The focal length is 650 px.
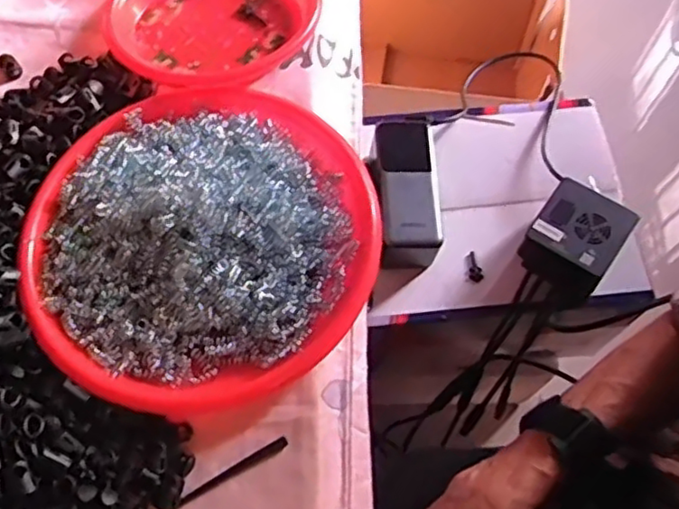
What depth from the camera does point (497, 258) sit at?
0.605 m

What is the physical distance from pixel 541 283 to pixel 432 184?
13.5cm

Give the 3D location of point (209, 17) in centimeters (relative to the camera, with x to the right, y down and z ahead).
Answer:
(-10.4, -19.1, 52.3)

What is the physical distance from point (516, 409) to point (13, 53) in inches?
28.28

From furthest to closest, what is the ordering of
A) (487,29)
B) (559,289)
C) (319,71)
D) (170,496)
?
(487,29), (559,289), (319,71), (170,496)

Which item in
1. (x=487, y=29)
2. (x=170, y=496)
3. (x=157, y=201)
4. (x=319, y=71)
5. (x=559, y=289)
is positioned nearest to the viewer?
(x=170, y=496)

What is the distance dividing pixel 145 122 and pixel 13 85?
12.3 cm

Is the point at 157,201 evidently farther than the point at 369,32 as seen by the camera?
No

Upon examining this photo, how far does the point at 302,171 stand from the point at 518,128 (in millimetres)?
311

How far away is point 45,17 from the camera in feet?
1.756

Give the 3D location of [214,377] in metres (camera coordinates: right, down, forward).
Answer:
(-0.075, 0.074, 0.388)

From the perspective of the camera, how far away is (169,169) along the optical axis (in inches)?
16.86

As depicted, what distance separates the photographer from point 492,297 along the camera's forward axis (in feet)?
1.933

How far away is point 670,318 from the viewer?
0.437 meters

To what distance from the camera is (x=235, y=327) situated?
40.3 centimetres

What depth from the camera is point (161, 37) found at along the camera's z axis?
1.693ft

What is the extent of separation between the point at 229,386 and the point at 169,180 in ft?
0.452

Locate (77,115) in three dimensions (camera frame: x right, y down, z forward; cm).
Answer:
(-18.6, -9.9, 45.9)

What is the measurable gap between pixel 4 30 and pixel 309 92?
0.263m

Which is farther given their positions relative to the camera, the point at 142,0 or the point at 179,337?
the point at 142,0

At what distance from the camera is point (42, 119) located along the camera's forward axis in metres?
0.461

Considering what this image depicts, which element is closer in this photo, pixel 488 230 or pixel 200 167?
pixel 200 167

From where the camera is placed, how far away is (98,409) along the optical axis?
1.250 ft
